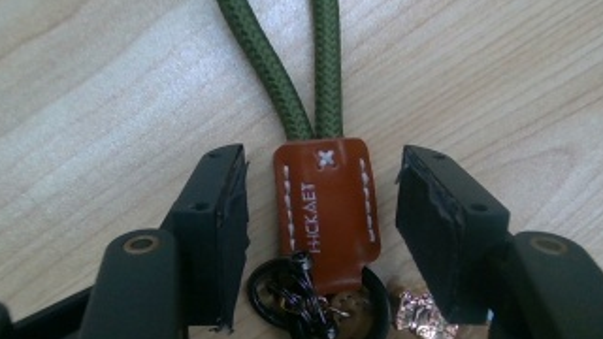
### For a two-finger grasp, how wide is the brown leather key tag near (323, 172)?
1.0in

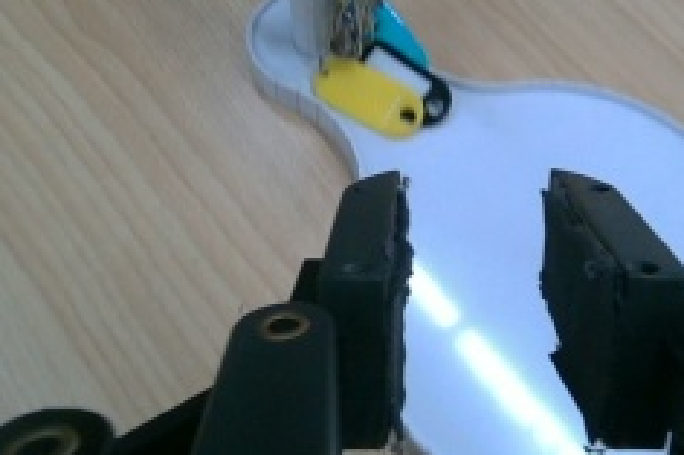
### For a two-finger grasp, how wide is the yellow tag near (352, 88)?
0.9in

